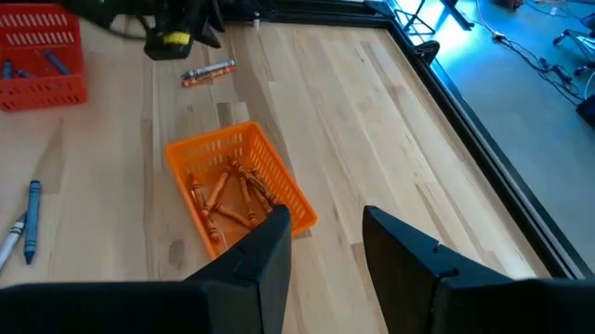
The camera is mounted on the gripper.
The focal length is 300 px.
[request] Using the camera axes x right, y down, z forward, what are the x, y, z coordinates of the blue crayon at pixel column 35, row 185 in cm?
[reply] (-28.9, 2.0, 32.1)
